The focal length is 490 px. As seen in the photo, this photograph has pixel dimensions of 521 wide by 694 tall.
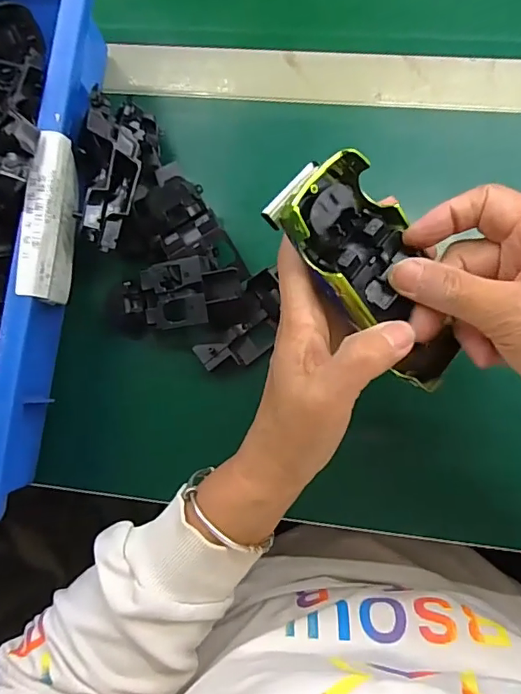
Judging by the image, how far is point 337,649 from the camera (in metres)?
0.29

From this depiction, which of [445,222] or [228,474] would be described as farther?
[228,474]

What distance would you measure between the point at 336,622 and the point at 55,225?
296 mm

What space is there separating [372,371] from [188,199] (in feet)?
0.59

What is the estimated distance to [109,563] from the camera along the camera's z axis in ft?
0.93

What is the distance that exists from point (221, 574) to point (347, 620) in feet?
0.28

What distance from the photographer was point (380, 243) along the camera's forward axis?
25.2 centimetres

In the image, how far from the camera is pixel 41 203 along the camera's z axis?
0.29 m

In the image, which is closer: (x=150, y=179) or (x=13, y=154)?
(x=13, y=154)

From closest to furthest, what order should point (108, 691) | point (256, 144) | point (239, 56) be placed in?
point (108, 691)
point (239, 56)
point (256, 144)

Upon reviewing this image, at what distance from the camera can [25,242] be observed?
29.1 centimetres

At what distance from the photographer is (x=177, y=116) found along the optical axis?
1.571ft

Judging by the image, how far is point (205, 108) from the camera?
1.572 feet

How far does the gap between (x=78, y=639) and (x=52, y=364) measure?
17.5 cm

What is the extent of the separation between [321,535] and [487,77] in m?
0.36

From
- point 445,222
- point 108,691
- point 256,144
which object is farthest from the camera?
point 256,144

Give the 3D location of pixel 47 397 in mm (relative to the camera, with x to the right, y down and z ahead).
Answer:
(-149, 35, 346)

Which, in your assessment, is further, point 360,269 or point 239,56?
point 239,56

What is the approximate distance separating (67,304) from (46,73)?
0.484 feet

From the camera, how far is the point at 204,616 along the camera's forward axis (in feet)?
0.96

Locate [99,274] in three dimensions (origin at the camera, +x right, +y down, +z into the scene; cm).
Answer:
(-11.5, -5.2, 35.2)

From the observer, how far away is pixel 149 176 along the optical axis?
1.132ft

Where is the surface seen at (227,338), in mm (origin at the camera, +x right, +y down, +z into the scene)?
(-23, -6, 344)
